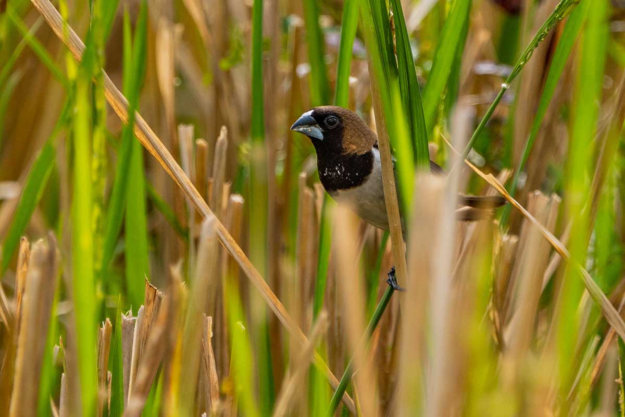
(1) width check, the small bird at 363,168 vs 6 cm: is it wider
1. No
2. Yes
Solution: 1
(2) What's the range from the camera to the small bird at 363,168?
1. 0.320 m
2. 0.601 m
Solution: 2
